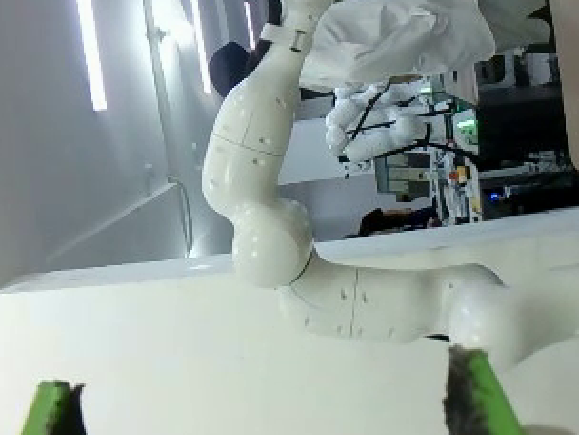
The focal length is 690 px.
In terms of depth, which comes first from the camera: the spot at pixel (414, 378) or the spot at pixel (328, 186)?

From the camera's viewpoint, the closer of the spot at pixel (414, 378) and the spot at pixel (328, 186) is the spot at pixel (414, 378).

Give me the depth of the spot at pixel (351, 50).

From the lens, the spot at pixel (351, 50) is about 6.2 ft away.

How far into the scene is the spot at pixel (578, 123), counting from the camera?

Relative to the camera, the spot at pixel (578, 123) sits at a depth of 3.4 ft.

From where the camera sits, does the spot at pixel (374, 210) lie nearer than the spot at pixel (330, 359)?

No.

How far apart are the spot at pixel (328, 186) and the spot at pixel (383, 374) in real space, point to point?

The estimated distance from the spot at pixel (383, 374) to the spot at pixel (328, 186) is 12.0 ft.

Distance between the spot at pixel (414, 378) and the spot at pixel (330, 359) please

The direct distance between the spot at pixel (414, 378) and the spot at pixel (330, 359) works out to 0.9 ft.

